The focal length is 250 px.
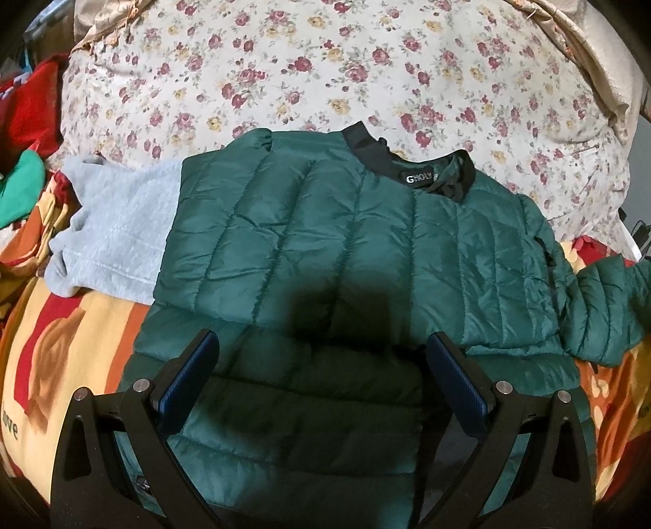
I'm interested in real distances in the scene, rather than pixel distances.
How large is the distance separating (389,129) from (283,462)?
14.22 inches

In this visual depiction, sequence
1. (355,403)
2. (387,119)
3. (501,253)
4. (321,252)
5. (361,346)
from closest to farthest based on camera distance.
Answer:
1. (355,403)
2. (361,346)
3. (321,252)
4. (501,253)
5. (387,119)

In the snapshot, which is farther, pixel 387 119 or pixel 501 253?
pixel 387 119

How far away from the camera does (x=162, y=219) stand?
0.811ft

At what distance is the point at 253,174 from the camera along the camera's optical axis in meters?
0.212

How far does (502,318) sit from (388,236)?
0.420 ft

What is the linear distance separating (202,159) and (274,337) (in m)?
0.193

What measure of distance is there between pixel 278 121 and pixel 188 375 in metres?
0.316

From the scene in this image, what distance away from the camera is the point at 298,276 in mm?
176

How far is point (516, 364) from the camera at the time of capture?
16.0 cm

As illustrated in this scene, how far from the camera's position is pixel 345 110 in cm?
28.6

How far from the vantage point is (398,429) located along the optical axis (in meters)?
0.126

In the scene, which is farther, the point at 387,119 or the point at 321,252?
the point at 387,119

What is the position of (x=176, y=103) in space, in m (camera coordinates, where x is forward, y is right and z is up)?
(0.282, -0.229, 0.257)

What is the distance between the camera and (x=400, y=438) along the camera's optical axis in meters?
0.123

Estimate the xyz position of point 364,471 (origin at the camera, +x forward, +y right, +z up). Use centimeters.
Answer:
(10.7, 2.4, -11.7)

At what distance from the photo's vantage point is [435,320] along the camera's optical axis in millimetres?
167

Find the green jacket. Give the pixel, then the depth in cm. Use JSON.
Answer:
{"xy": [325, 252], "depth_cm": 18.5}

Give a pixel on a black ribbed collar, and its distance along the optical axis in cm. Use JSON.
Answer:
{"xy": [370, 150], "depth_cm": 24.7}
